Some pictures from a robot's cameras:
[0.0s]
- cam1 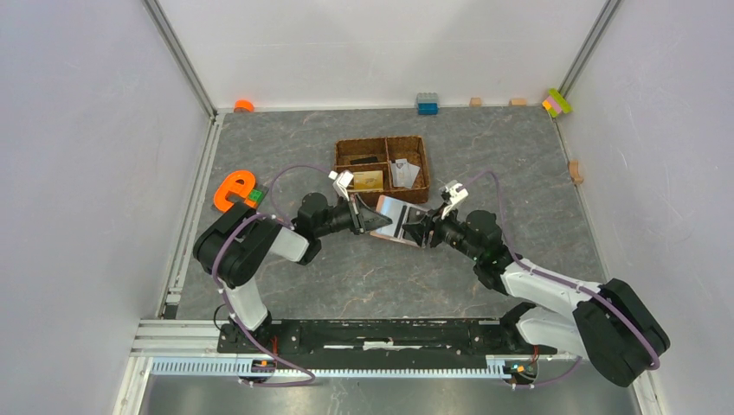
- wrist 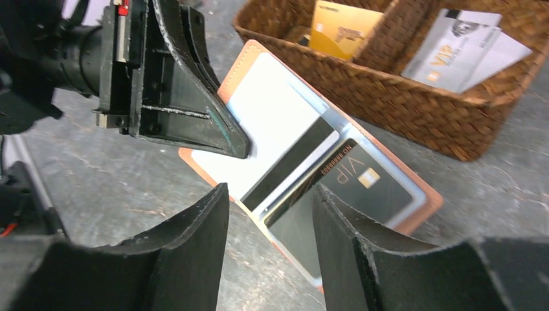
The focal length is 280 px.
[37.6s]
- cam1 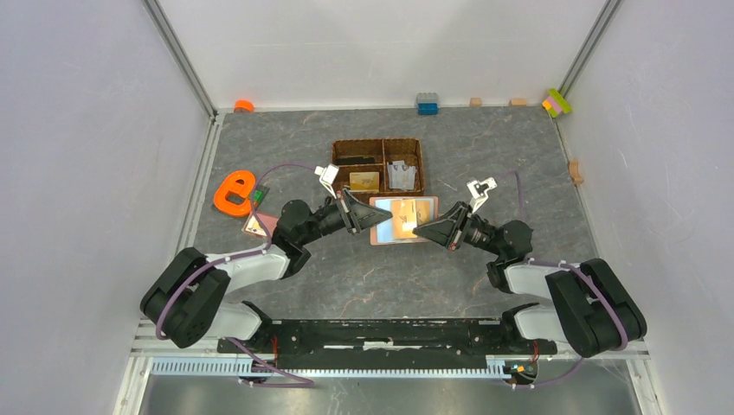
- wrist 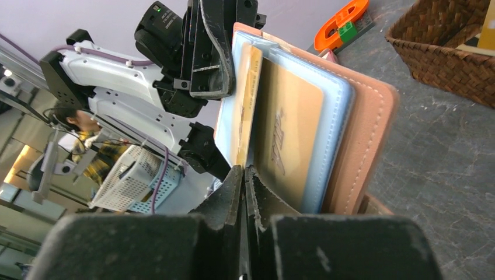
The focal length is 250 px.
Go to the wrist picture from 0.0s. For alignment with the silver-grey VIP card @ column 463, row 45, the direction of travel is right.
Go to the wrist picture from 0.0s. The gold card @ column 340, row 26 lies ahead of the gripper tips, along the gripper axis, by 221mm.
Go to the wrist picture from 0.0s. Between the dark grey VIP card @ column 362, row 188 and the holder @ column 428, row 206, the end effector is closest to the dark grey VIP card.
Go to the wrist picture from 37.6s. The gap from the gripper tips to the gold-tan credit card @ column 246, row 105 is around 38mm.
